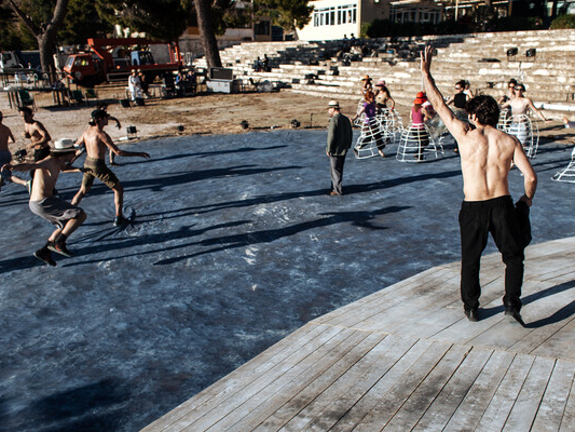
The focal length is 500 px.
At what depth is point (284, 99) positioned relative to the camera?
89.0 feet

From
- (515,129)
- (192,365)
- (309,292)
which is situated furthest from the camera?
(515,129)

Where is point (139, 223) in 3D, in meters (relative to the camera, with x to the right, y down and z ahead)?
(-2.74, 0.13, 9.37)

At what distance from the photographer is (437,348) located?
13.2 feet

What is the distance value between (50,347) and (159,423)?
90.6 inches

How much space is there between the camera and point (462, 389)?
342 centimetres

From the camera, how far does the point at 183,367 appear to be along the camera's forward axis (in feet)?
16.3

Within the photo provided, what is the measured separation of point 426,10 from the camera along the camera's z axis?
51.2 metres

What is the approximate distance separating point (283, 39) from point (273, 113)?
5494 centimetres

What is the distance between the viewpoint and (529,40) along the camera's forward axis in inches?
1041

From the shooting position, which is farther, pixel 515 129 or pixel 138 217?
pixel 515 129

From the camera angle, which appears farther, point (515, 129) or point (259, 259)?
point (515, 129)

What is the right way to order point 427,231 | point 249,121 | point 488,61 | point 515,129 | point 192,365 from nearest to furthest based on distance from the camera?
point 192,365
point 427,231
point 515,129
point 249,121
point 488,61

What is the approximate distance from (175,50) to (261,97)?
14725 mm

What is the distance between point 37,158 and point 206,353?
776cm

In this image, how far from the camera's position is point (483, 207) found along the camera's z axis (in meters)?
4.10

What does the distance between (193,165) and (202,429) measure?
10.5m

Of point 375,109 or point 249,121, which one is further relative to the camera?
point 249,121

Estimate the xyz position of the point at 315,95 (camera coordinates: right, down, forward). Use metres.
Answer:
(1.59, -6.80, 28.25)

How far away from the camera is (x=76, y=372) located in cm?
500

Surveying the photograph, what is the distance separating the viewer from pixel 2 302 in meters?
6.66

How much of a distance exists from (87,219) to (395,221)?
577cm

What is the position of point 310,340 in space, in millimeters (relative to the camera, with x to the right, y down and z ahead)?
(217, 1190, 4773)
